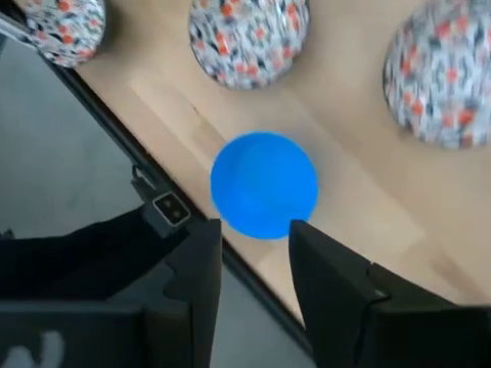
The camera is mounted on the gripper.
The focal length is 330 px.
Toward the speckled bowl at (247, 32), the blue bowl at (263, 177) must move in the image in this vertical direction: up.
The correct sideways move for the gripper to avoid the blue bowl at (263, 177) is to the left.
